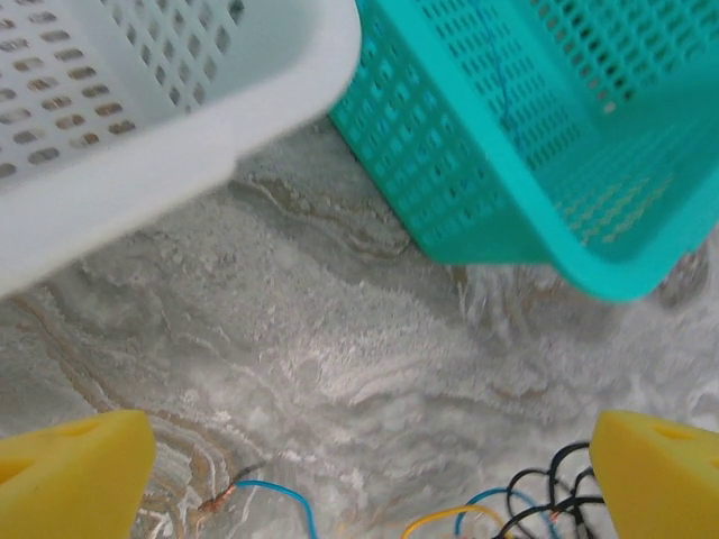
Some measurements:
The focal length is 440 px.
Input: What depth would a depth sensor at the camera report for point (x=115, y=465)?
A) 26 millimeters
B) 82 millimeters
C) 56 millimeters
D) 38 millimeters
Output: B) 82 millimeters
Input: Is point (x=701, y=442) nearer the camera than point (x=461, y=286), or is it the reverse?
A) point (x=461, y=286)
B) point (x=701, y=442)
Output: B) point (x=701, y=442)
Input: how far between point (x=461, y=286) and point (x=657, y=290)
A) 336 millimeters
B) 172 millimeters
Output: B) 172 millimeters
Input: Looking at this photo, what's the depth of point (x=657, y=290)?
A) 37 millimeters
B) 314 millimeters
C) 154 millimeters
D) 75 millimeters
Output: B) 314 millimeters
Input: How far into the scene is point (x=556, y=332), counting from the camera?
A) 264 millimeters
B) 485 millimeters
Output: A) 264 millimeters
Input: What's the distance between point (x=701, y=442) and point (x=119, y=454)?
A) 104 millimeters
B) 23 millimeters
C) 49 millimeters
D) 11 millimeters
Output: A) 104 millimeters
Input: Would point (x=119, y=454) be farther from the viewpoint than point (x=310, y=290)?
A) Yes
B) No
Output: B) No
